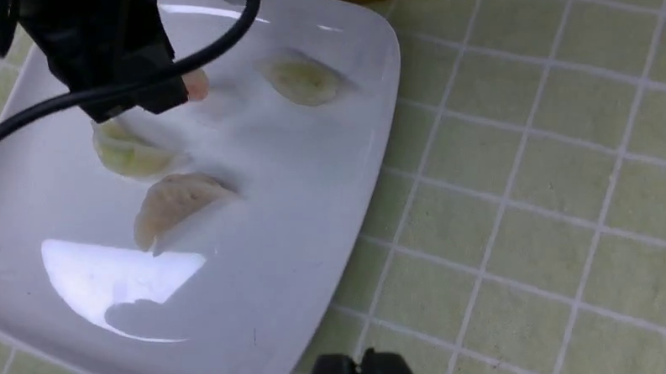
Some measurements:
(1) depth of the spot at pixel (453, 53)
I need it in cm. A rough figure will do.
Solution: 42 centimetres
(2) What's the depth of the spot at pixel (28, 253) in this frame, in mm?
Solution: 448 millimetres
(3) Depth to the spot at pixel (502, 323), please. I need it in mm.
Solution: 373 millimetres
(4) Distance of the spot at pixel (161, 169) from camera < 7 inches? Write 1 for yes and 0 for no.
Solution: 0
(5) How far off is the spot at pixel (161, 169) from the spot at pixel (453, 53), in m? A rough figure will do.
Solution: 0.18 metres
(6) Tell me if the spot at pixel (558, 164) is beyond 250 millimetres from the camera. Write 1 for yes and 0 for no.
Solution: 1
